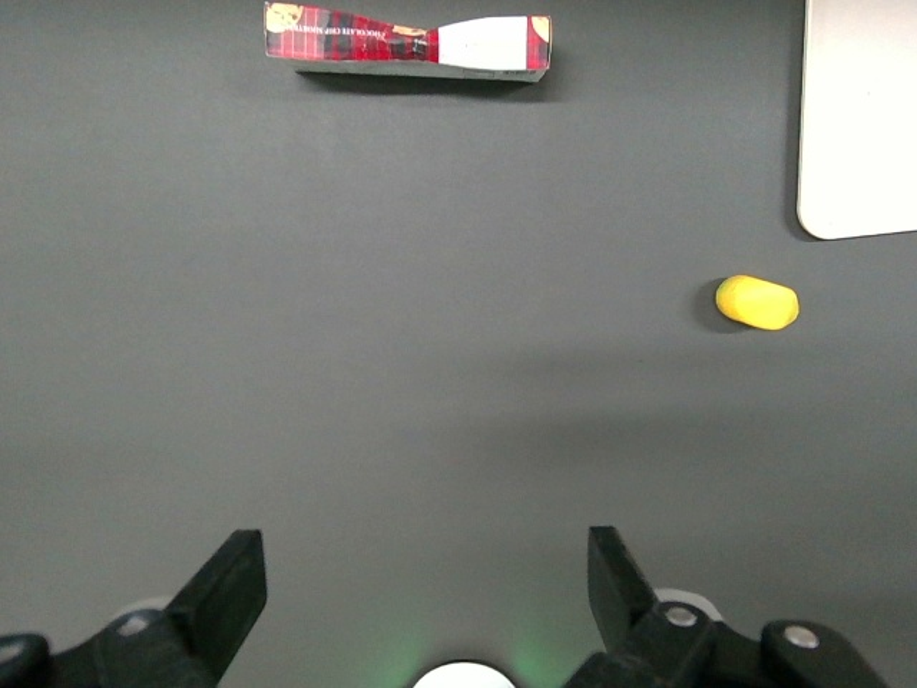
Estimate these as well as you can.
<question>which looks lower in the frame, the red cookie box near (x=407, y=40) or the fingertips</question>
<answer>The fingertips are lower in the frame.</answer>
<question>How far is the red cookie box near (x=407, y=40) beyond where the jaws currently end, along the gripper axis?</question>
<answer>The red cookie box near (x=407, y=40): 13.1 in.</answer>
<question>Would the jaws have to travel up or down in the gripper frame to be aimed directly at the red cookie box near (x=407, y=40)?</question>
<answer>The gripper should go up.</answer>
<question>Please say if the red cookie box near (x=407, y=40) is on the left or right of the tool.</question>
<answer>It's left for the red cookie box near (x=407, y=40).</answer>
